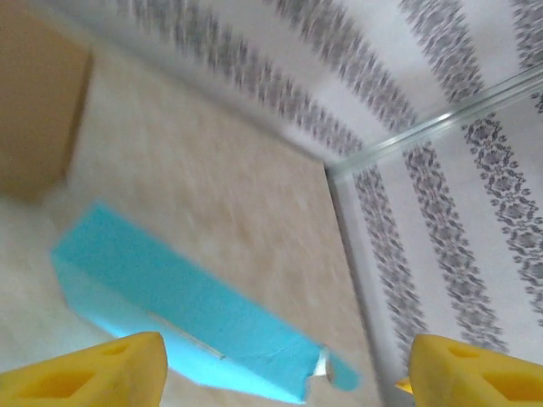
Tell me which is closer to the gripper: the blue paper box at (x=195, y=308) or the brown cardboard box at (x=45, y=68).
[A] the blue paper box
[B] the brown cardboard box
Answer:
A
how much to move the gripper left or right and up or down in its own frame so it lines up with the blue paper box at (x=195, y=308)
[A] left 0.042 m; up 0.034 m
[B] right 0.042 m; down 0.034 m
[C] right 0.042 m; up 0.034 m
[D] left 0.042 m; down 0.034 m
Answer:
D
